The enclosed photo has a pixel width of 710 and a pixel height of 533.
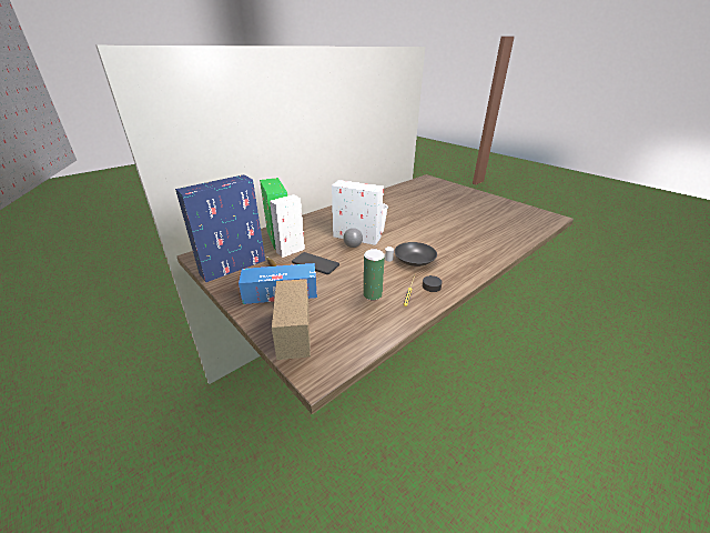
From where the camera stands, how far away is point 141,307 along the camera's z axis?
2041 millimetres

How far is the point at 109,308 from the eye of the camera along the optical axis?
2.030 metres

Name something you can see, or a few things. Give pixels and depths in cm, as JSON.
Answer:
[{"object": "box", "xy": [357, 209], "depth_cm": 115.9}, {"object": "bowl", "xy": [415, 253], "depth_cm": 114.9}]

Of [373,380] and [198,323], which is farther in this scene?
[373,380]

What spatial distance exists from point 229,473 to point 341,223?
3.228ft

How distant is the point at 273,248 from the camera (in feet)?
3.881

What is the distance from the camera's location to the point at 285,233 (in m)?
1.099

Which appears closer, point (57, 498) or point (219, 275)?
point (219, 275)

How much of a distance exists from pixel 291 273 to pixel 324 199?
2.438 feet

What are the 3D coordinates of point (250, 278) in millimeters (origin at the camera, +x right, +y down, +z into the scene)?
(-274, 30, 908)

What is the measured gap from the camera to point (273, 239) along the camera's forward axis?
3.786ft

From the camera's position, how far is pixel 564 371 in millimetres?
1658

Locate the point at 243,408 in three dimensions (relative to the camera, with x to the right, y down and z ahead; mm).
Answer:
(-475, 602, 1479)

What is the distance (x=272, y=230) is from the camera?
44.75 inches

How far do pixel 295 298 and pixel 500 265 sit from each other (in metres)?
0.673

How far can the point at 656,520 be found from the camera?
113.9 centimetres

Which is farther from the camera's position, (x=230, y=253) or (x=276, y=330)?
(x=230, y=253)

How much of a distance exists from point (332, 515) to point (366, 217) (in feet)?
3.252
